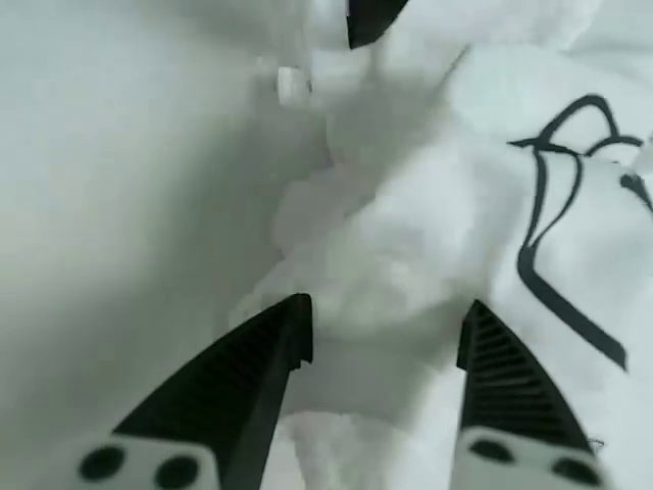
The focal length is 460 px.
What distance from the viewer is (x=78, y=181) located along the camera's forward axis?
16.5cm

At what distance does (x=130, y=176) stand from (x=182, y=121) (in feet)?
0.09

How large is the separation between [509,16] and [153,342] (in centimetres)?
19.9

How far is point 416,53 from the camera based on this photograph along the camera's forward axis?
18.7cm

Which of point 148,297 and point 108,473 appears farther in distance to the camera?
point 148,297

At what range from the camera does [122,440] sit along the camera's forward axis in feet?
0.25

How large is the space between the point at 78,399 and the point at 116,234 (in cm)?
5.6

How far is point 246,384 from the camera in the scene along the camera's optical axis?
97mm

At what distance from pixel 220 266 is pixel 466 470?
0.12 meters

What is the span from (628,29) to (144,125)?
228 millimetres

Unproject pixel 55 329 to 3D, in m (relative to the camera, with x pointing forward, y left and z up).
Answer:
(0.154, 0.094, -0.028)

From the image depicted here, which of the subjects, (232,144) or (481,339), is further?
(232,144)

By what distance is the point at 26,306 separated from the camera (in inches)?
6.04

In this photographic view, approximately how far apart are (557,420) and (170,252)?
0.432 feet

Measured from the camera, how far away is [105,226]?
0.16 meters

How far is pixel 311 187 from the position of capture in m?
0.18

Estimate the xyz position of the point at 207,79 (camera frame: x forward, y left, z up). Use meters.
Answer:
(0.181, 0.050, 0.065)

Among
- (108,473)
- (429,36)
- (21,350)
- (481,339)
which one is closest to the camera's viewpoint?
(108,473)

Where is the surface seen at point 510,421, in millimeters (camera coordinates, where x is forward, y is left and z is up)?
(84, -32, -32)

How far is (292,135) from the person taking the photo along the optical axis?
0.600ft

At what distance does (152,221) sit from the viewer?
16.6 cm

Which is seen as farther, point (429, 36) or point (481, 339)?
point (429, 36)

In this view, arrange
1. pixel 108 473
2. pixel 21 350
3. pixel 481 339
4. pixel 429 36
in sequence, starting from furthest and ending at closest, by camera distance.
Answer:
1. pixel 429 36
2. pixel 21 350
3. pixel 481 339
4. pixel 108 473
